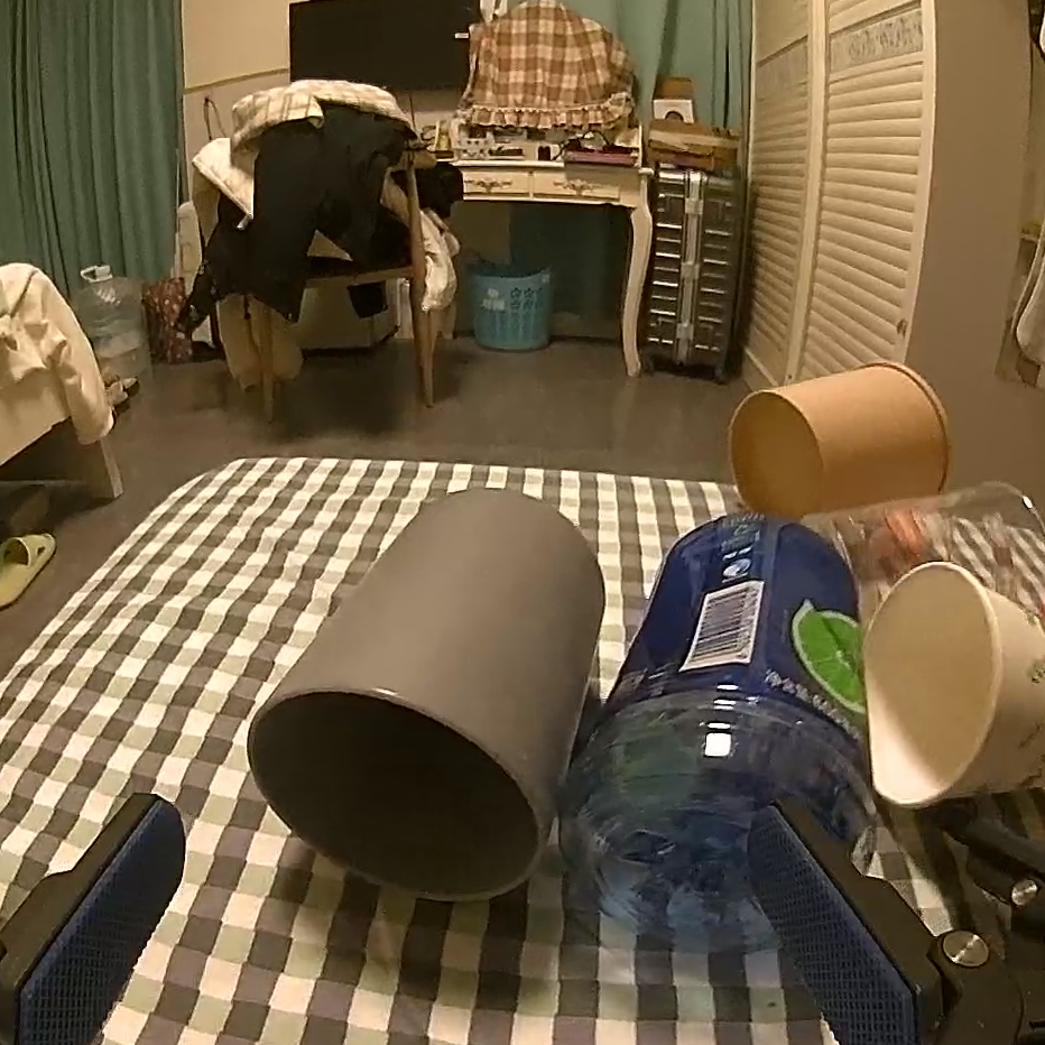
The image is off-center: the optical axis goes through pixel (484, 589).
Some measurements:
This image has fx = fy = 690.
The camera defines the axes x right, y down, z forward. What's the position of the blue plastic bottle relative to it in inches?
(2.0, 0.8, 4.9)
